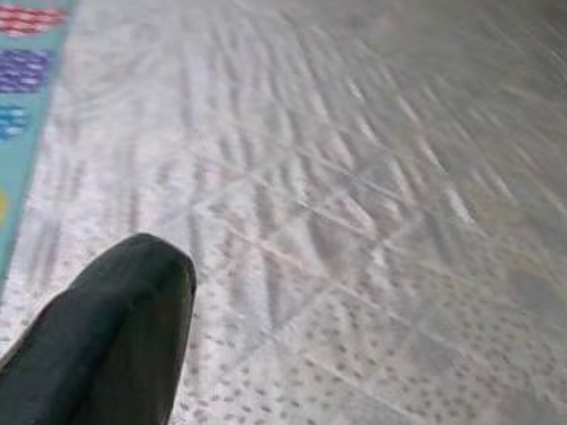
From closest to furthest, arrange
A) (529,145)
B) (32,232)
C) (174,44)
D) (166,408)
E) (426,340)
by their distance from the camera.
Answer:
1. (166,408)
2. (426,340)
3. (32,232)
4. (529,145)
5. (174,44)

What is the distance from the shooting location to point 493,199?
799 millimetres

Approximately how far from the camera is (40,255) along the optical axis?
0.647m

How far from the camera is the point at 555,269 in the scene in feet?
2.287

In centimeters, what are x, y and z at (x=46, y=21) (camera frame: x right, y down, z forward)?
(-36.8, -29.8, 107.8)

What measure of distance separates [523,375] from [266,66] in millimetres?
647

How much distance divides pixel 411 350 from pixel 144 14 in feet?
2.651

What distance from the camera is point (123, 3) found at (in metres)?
1.174

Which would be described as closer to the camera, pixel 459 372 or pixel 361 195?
pixel 459 372

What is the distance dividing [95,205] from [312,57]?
0.513 m

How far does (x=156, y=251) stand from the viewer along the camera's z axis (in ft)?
0.309

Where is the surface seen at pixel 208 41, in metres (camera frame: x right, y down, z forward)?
(-0.119, -0.276, 1.088)

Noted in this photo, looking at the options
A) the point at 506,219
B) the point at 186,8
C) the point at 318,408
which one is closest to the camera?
the point at 318,408

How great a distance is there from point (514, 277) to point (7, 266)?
1.663 ft

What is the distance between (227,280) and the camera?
0.638 meters

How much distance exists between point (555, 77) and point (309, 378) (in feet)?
2.829

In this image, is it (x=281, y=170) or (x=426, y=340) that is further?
(x=281, y=170)

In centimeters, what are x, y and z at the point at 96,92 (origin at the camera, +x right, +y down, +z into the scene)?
(-24.9, -16.1, 91.5)

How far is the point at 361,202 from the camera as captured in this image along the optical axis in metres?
0.763

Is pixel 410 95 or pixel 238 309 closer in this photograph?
pixel 238 309

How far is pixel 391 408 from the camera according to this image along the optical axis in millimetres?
527

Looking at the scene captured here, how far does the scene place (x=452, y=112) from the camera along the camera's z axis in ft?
3.220

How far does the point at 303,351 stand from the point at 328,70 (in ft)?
1.976
